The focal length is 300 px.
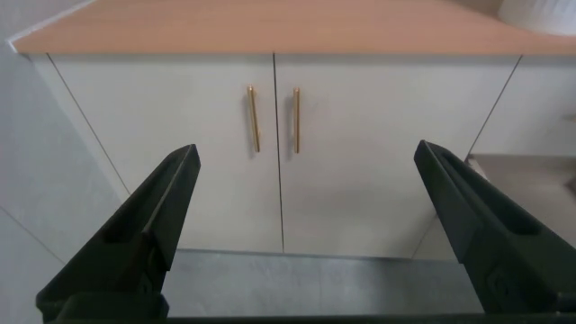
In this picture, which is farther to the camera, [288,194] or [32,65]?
[288,194]

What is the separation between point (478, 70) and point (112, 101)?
2.128ft

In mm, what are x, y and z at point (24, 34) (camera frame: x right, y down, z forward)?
(-445, -220, 483)

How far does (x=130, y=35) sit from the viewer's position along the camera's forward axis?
1.574ft

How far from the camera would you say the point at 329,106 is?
0.53 m

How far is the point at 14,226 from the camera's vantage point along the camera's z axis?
47.6 cm

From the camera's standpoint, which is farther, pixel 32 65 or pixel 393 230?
pixel 393 230

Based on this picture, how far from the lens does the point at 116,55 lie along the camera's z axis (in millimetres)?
474

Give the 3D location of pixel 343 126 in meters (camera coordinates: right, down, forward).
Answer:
(0.107, -0.074, 0.564)

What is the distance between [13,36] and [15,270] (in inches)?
15.29

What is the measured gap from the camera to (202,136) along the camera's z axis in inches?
23.21

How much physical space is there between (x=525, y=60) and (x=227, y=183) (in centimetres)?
61.1

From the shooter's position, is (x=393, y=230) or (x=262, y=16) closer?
(x=262, y=16)

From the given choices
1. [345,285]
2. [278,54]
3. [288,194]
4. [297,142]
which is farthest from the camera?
[345,285]

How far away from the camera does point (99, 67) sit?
491mm

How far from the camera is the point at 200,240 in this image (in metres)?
0.86

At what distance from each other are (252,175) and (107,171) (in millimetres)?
341

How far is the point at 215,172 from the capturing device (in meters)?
0.66

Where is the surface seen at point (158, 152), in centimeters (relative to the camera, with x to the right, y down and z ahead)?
(-27.9, -2.6, 62.5)

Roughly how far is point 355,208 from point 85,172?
63.0cm

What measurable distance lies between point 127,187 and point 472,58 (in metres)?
0.77

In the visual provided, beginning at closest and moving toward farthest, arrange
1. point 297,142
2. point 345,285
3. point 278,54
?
point 278,54, point 297,142, point 345,285

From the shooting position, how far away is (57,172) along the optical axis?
554 mm
